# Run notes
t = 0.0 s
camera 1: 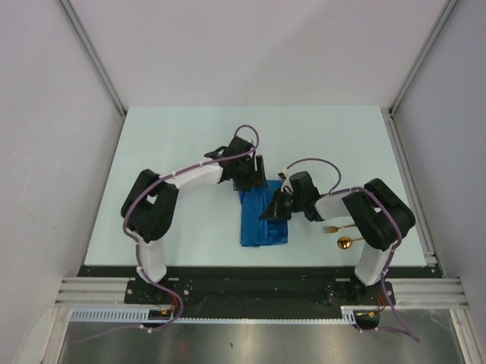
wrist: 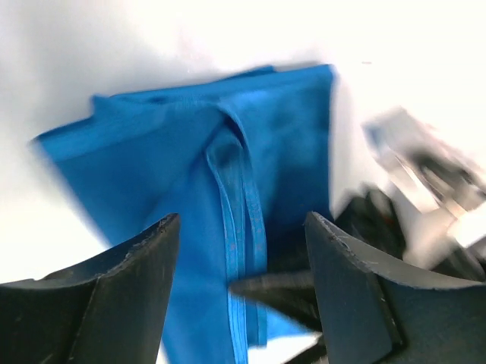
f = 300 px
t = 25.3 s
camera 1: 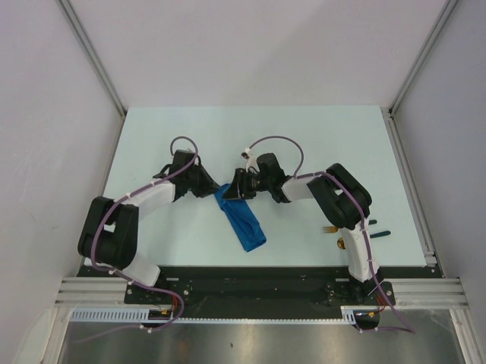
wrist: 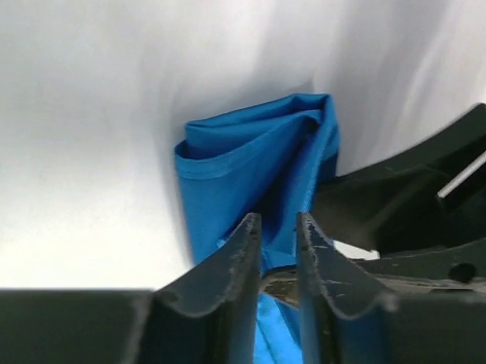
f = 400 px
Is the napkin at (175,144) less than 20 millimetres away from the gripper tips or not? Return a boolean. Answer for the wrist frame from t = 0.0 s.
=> false
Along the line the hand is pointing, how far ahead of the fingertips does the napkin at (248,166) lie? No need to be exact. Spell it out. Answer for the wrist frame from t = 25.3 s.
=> thirty-eight millimetres
